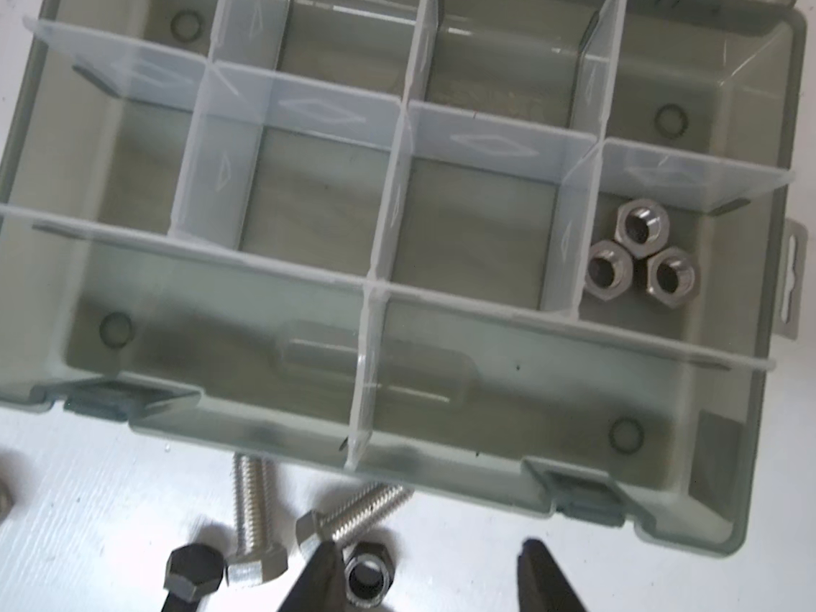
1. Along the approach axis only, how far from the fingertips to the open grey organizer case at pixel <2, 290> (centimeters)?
Around 10.9 centimetres forward.
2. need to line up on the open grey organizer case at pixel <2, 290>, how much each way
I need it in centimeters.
Go 16.8 centimetres to the left and 0.6 centimetres up.
